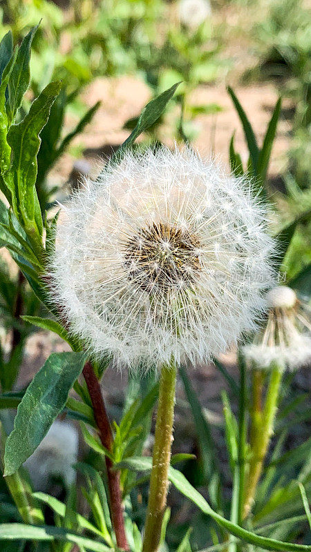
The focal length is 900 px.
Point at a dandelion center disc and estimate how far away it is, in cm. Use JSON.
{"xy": [162, 257], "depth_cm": 19.1}
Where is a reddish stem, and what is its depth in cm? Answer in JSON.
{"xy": [106, 444], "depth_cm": 20.4}
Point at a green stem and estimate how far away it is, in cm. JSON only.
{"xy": [241, 435], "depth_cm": 24.3}
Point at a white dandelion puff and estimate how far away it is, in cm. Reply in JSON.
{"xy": [160, 259], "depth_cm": 19.1}
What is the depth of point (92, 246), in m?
0.193
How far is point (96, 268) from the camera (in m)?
0.191
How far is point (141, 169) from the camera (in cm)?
19.9
